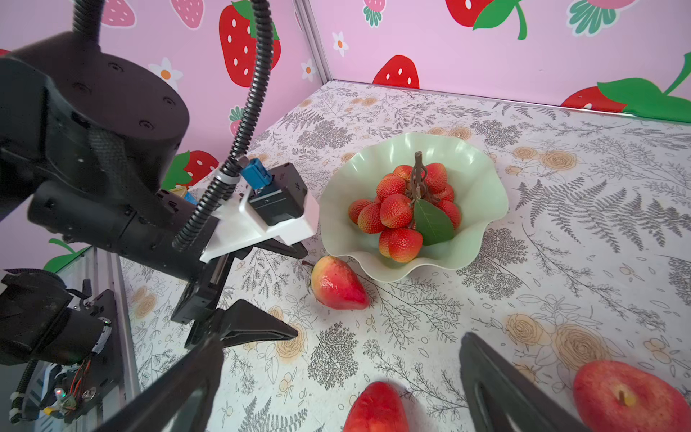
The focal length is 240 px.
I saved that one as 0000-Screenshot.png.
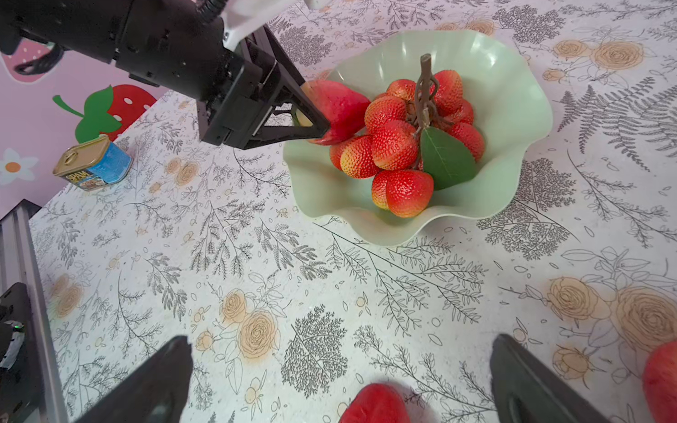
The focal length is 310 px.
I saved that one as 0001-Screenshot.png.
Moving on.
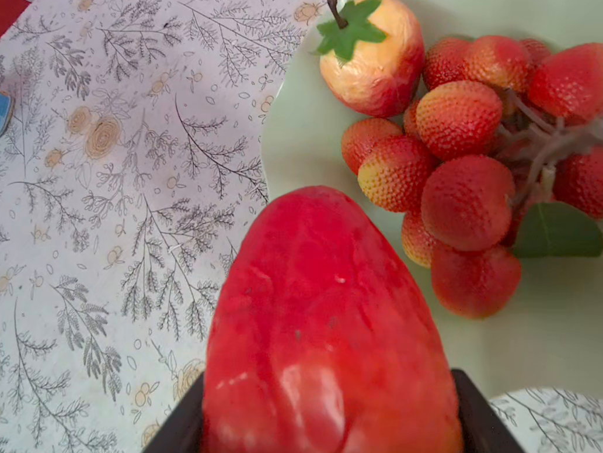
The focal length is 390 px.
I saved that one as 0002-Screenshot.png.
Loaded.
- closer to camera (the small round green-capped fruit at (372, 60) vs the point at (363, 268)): the point at (363, 268)
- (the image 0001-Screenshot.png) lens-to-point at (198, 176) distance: 431 mm
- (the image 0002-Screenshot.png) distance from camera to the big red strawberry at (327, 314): 75 mm
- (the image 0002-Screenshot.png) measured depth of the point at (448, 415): 75 mm
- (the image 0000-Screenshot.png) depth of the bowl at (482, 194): 288 mm
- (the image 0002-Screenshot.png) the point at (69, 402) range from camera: 310 mm
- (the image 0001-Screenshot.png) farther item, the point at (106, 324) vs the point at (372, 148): the point at (106, 324)
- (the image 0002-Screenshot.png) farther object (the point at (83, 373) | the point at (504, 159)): the point at (83, 373)
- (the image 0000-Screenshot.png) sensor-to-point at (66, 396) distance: 322 mm
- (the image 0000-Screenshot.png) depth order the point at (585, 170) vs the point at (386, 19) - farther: the point at (386, 19)
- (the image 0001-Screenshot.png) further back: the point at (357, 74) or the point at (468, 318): the point at (357, 74)
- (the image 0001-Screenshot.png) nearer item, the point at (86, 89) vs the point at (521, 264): the point at (521, 264)
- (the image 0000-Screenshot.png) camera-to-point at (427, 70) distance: 565 mm
